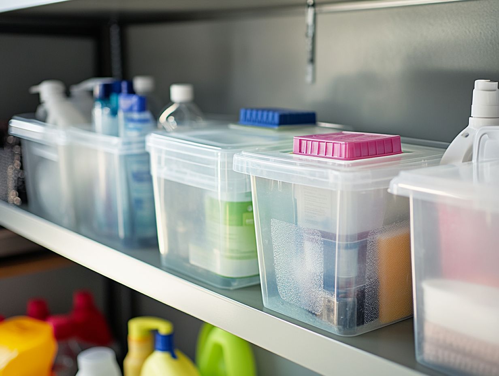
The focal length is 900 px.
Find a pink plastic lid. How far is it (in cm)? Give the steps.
Pixel: (346, 146)
Edge pixels: (293, 146), (400, 145)
Span in the image = sqrt((400 - 293)^2 + (146 - 145)^2) = 107 px
Physical span: about 11.8 cm
Distance = focal length * physical span / span in the image = 900 * 11.8 / 107 = 99.3 cm
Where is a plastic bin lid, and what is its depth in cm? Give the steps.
Pixel: (333, 167)
Edge pixels: (235, 167), (438, 161)
Span in the image = sqrt((438 - 235)^2 + (167 - 161)^2) = 203 px
Physical span: about 21.9 cm
Distance = focal length * physical span / span in the image = 900 * 21.9 / 203 = 97.1 cm
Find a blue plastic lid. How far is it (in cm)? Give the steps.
Pixel: (275, 117)
Edge pixels: (239, 116), (315, 117)
Span in the image = sqrt((315 - 239)^2 + (117 - 116)^2) = 76 px
Physical span: about 10.3 cm
Distance = focal length * physical span / span in the image = 900 * 10.3 / 76 = 122.0 cm
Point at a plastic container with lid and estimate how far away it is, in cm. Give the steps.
Pixel: (334, 227)
Edge pixels: (324, 135), (346, 334)
Span in the image = sqrt((346 - 324)^2 + (334 - 135)^2) = 200 px
Physical span: about 21.7 cm
Distance = focal length * physical span / span in the image = 900 * 21.7 / 200 = 97.7 cm
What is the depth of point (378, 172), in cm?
93.8
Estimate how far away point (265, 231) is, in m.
1.034
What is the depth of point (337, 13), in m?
1.298
